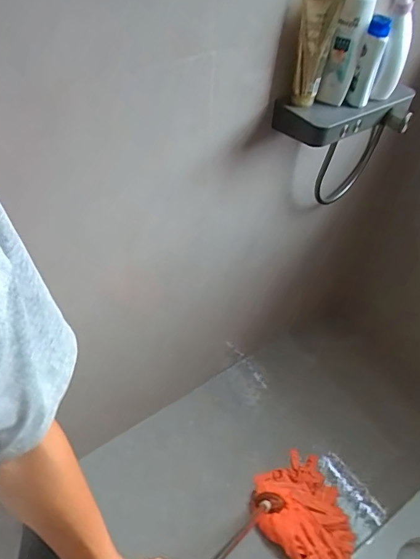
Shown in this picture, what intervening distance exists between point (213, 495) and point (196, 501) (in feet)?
0.188

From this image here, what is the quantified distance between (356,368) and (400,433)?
304mm

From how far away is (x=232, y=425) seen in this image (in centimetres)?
149.5

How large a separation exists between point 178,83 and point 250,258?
88.8 centimetres

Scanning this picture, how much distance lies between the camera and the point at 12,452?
345mm

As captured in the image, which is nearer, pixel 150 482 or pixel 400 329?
pixel 150 482

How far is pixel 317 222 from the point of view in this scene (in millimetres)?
1337

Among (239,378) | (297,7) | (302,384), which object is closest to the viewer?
(297,7)

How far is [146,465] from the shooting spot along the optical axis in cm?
142.1

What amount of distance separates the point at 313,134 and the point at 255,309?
1118mm

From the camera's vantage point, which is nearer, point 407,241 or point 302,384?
point 407,241

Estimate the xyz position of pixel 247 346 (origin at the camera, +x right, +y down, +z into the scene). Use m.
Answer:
(0.183, 0.325, 2.033)

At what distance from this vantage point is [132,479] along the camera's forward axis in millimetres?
1399

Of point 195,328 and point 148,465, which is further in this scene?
point 195,328

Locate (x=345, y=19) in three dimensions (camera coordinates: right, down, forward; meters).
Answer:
(0.254, -0.487, 0.787)

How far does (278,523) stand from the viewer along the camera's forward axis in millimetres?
1268

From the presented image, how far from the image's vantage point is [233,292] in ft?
5.909

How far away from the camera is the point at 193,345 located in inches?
82.24

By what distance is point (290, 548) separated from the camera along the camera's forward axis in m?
1.245

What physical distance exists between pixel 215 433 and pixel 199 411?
93mm

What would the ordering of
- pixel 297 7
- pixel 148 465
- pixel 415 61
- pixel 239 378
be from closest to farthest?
pixel 297 7 < pixel 415 61 < pixel 148 465 < pixel 239 378

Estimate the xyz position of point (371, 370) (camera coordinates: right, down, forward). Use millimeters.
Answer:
(700, 396, 1828)

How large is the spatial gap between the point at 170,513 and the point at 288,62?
1.327 m
